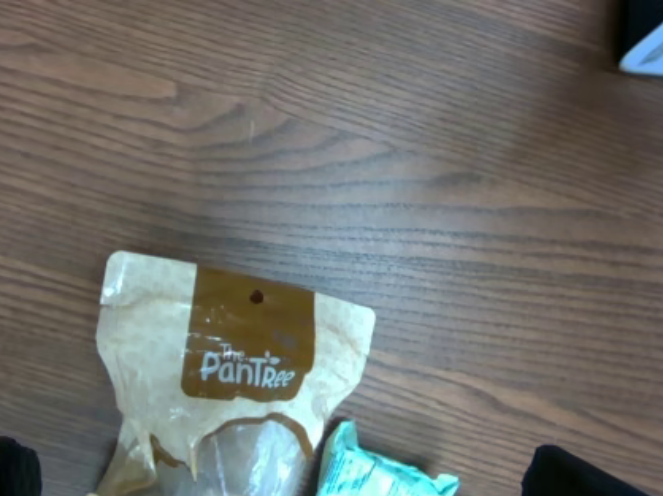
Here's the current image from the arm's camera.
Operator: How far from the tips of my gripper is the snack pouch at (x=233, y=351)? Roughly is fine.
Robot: 6in
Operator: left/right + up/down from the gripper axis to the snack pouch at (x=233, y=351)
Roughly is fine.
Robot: 1in left, 3in down
